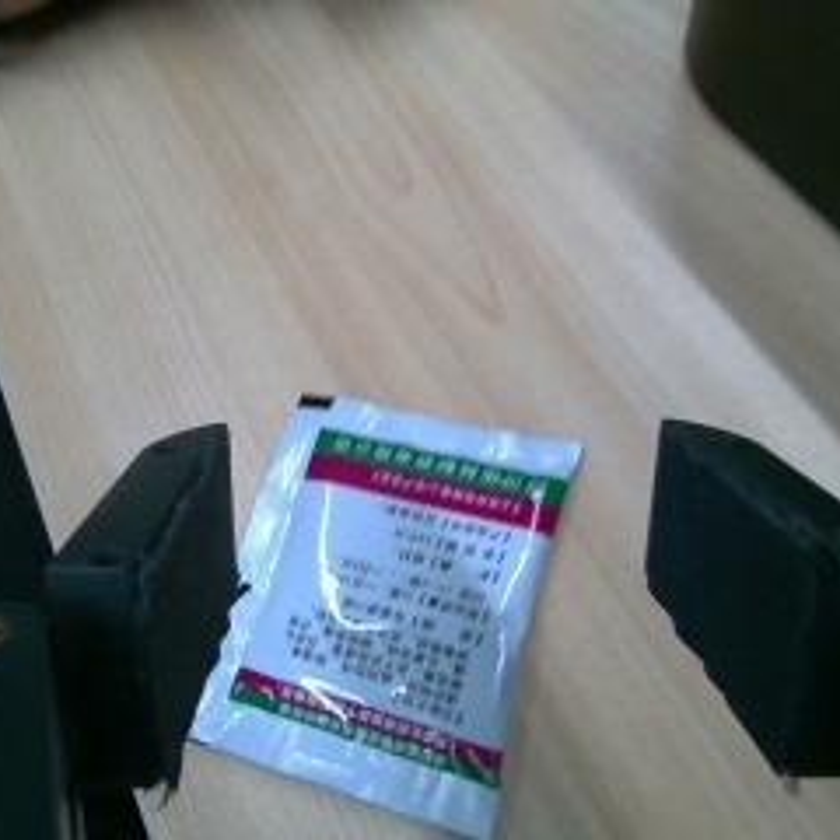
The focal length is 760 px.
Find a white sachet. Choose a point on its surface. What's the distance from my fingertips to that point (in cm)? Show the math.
Where the fingertips would meet: pixel (440, 464), depth ~ 11.2 cm
White sachet: pixel (390, 593), depth ~ 16.2 cm
Forward = object depth - fingertip depth = 16.2 - 11.2 = 5.0 cm
Right of the fingertips ~ -0.7 cm
Down from the fingertips ~ 3.0 cm
Straight-line distance = sqrt(forward**2 + right**2 + down**2) = sqrt(5.0**2 + (-0.7)**2 + 3.0**2) = 5.9 cm
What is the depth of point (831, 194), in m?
0.174
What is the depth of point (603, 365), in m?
0.179
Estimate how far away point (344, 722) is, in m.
0.155
